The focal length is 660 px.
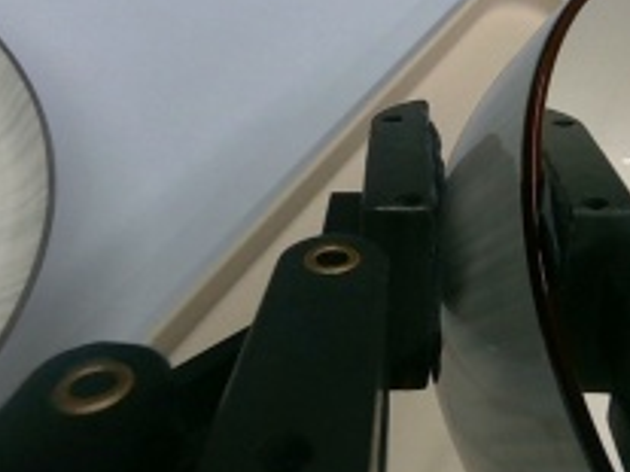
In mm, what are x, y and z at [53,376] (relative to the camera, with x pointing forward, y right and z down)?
(66, -23, 13)

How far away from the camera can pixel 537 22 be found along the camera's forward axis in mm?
304

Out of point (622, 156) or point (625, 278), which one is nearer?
point (625, 278)

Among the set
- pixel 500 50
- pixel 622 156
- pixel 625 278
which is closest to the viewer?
pixel 625 278

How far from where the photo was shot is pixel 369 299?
6.9cm

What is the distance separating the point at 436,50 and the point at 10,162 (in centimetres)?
16.4

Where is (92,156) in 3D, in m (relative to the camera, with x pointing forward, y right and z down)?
(0.238, -0.074, -0.027)

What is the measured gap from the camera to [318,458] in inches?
2.07

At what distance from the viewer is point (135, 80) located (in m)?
0.252

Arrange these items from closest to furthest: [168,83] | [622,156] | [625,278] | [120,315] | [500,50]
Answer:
[625,278], [622,156], [120,315], [168,83], [500,50]

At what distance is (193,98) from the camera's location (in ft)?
0.835

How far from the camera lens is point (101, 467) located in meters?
0.056

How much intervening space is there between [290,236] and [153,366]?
17.2 centimetres

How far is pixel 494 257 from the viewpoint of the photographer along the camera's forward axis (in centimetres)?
8.4

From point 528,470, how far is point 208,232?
170 millimetres

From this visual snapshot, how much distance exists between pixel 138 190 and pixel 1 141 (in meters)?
0.043

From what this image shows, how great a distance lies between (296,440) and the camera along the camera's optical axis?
5.5cm

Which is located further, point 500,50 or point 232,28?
point 500,50

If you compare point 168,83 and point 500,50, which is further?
point 500,50

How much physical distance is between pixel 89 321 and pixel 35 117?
63 millimetres

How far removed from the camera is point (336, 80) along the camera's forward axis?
0.888 feet

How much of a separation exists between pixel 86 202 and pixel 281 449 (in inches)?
7.58

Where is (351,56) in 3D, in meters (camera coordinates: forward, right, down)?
(0.277, 0.016, -0.076)
